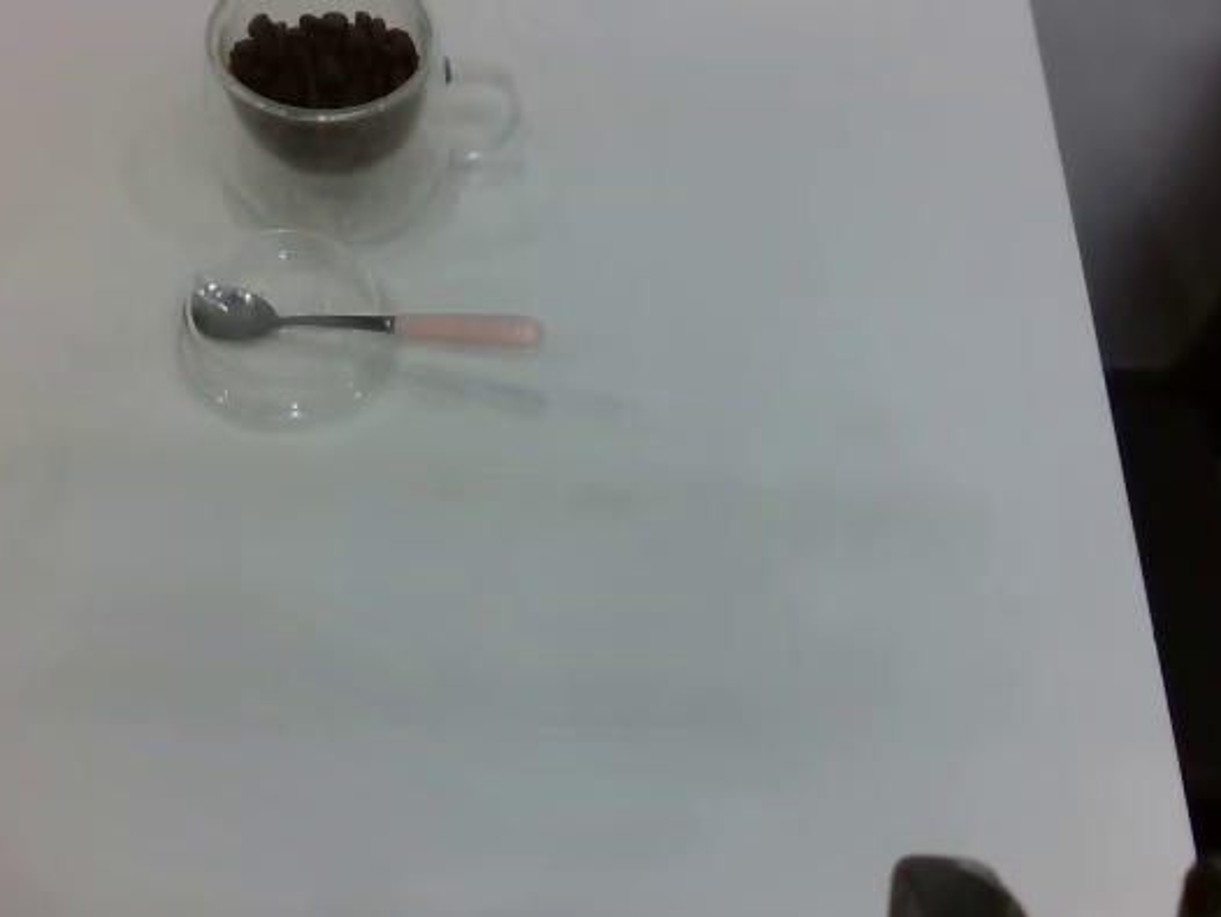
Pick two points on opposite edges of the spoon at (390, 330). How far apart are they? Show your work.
Physical size ≈ 13.5 cm
Edge pixels: (190, 309), (534, 346)
Apparent size = √((534 - 190)² + (346 - 309)²) = 346 px
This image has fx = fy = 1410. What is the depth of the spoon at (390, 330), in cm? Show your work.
Distance from the camera = focal length × physical size / apparent size = 1410 × 13.5 / 346 = 55.0 cm
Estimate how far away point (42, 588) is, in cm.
49.8
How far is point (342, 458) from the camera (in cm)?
53.0
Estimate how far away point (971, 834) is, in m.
0.48
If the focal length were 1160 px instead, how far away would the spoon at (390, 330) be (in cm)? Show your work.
Distance from the camera = focal length × physical size / apparent size = 1160 × 13.5 / 346 = 45.3 cm
